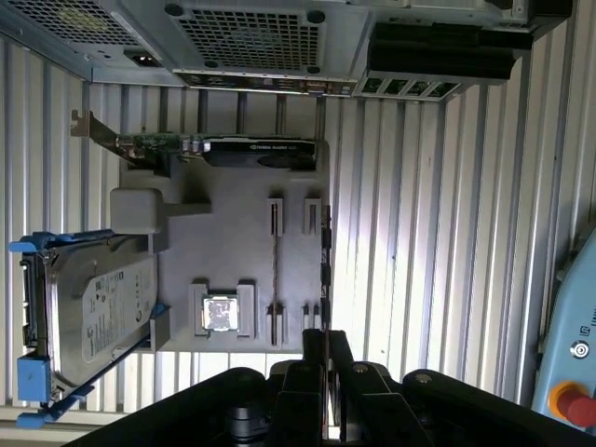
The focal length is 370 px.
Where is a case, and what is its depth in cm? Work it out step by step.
Pixel: (251, 42)
Edges: (35, 50), (515, 50)
Size in pixels = 515 - 35 = 480 px
Physical size ≈ 34.1 cm
Distance from the camera = focal length · physical size / size in pixels = 370 · 34.1 / 480 = 26.3 cm
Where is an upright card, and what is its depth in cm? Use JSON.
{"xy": [251, 150], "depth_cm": 28.8}
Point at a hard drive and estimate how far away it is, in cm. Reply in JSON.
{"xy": [99, 312], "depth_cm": 27.0}
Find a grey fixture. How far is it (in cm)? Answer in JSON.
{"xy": [233, 242], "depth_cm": 36.7}
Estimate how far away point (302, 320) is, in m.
0.372
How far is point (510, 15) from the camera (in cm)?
19.5
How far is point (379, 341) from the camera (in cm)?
37.9
